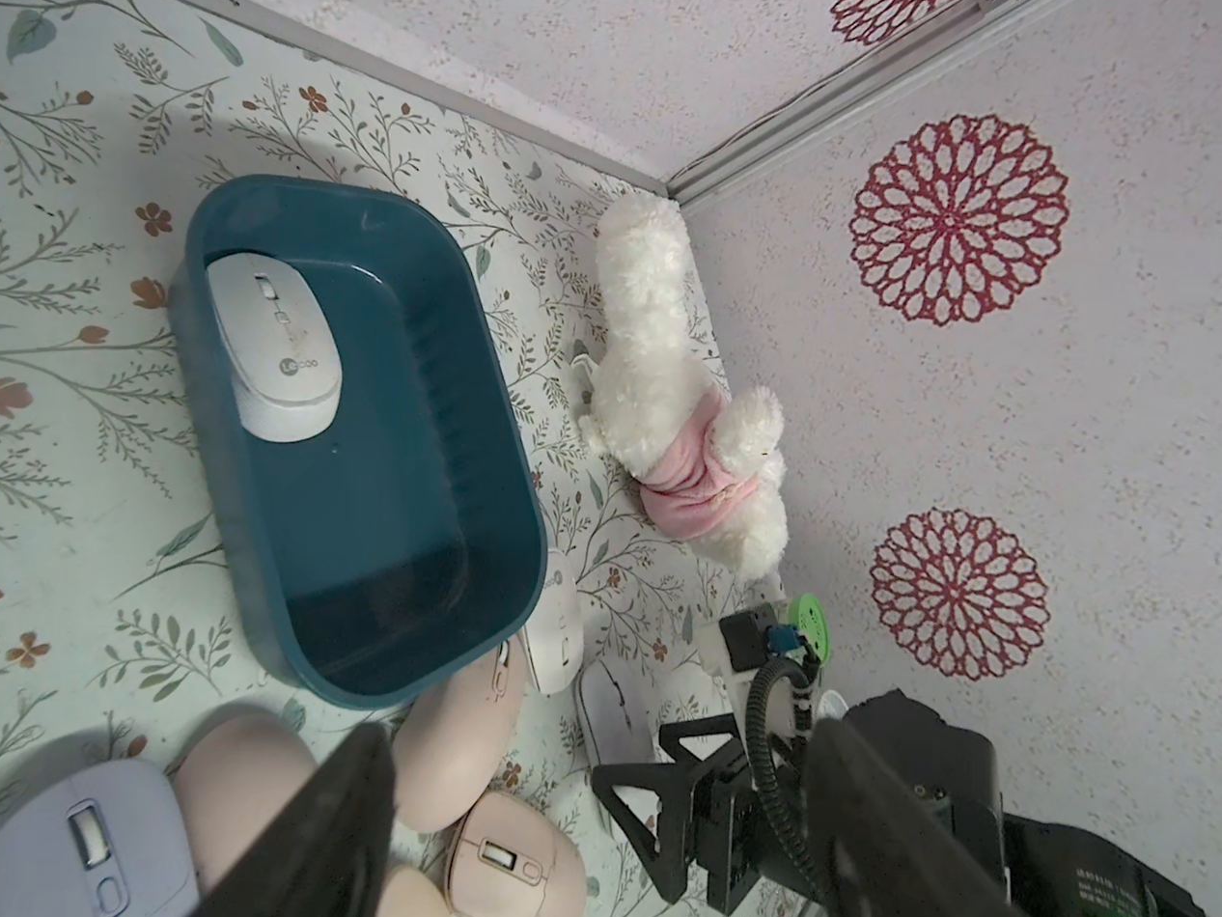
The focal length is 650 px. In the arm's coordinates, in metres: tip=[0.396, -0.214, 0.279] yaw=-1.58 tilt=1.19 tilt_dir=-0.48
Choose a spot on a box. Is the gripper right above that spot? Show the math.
Box: pixel (489, 513)
Where the gripper would land: (99, 762)
Error right in the image ≈ 0.157 m
Error up in the image ≈ 0.125 m
Image right, in the arm's axes = (cos(yaw), sin(yaw)) = (cos(-1.58), sin(-1.58)) = (-0.009, -1.000)
Image up, in the arm's axes = (-sin(yaw), cos(yaw)) = (1.000, -0.009)
Move = error right * image right + error up * image up = 0.157 * (-0.009, -1.000) + 0.125 * (1.000, -0.009) = (0.124, -0.158) m
Goal = tip + move = (0.396, -0.214) + (0.124, -0.158) = (0.520, -0.372) m
Distance to move = sqrt(0.124^2 + (-0.158)^2) = 0.201 m
Lined up (within 0.02 m)? 0.201 >= 0.02, so no
